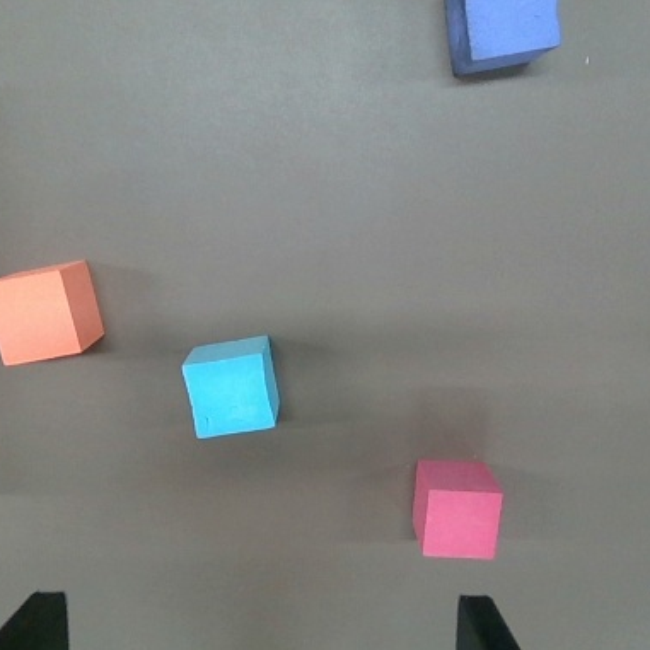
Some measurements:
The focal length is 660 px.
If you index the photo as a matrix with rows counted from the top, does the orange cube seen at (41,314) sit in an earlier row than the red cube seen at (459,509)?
yes

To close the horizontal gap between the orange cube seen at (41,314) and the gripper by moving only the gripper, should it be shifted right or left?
left

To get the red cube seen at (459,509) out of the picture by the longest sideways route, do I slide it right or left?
left

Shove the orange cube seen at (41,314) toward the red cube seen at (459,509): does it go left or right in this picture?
right

